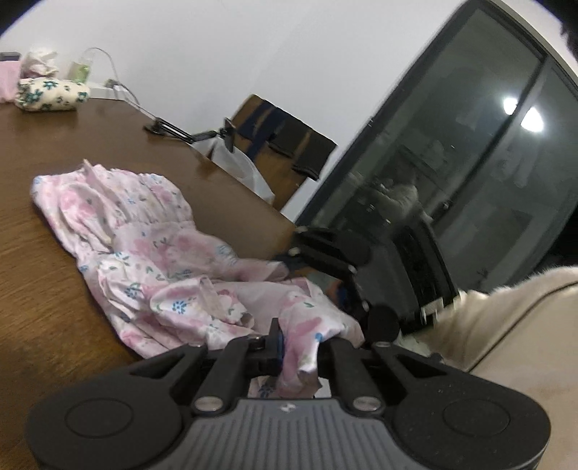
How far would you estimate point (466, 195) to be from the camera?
5.102 ft

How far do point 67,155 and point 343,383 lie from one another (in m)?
0.409

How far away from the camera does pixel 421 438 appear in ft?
0.147

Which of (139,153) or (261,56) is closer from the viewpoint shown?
(139,153)

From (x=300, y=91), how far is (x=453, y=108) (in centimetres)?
109.4

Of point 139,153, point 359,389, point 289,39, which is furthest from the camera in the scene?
point 289,39

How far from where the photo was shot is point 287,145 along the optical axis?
34.64 inches

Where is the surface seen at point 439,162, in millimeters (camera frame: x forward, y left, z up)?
(1505, -994, 661)

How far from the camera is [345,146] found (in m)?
1.147

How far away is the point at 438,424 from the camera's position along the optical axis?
0.047 metres

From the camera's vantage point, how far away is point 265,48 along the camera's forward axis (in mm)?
952

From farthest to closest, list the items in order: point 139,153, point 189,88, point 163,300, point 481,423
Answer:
point 189,88
point 139,153
point 163,300
point 481,423

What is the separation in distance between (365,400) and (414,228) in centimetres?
23.2

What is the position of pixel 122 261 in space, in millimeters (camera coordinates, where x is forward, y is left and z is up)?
(173, 123, 0)

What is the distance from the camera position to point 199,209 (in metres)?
0.359

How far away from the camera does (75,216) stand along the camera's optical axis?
18.4 centimetres

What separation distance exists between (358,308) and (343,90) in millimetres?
1147

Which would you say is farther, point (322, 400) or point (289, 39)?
point (289, 39)

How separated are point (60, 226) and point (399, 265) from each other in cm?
32.9

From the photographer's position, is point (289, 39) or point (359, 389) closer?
point (359, 389)

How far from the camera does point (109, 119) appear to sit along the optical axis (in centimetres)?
40.7

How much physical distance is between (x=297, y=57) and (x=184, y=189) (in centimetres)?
107.0

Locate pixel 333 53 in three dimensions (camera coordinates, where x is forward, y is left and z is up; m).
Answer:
(0.959, -0.204, 0.958)
